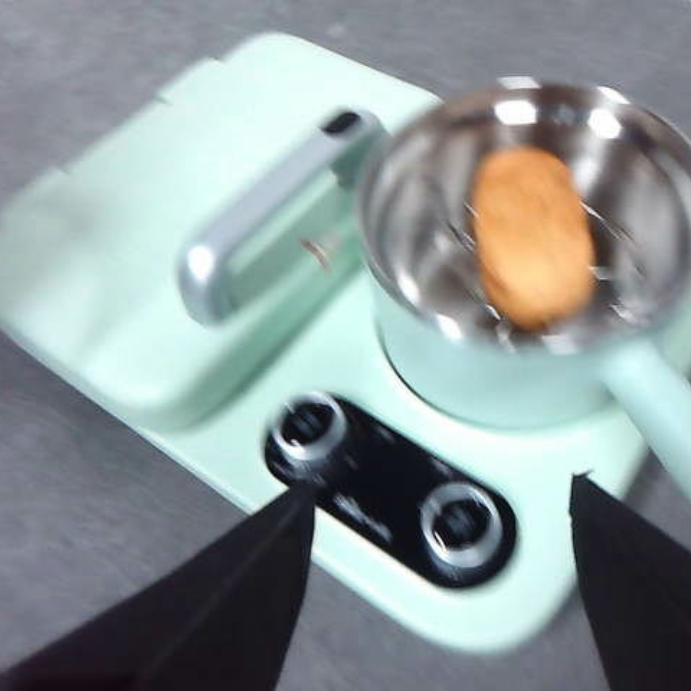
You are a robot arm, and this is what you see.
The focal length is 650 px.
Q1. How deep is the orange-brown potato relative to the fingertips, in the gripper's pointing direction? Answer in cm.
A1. 16.9 cm

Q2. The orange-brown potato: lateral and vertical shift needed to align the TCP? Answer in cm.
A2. right 4.0 cm and up 1.2 cm

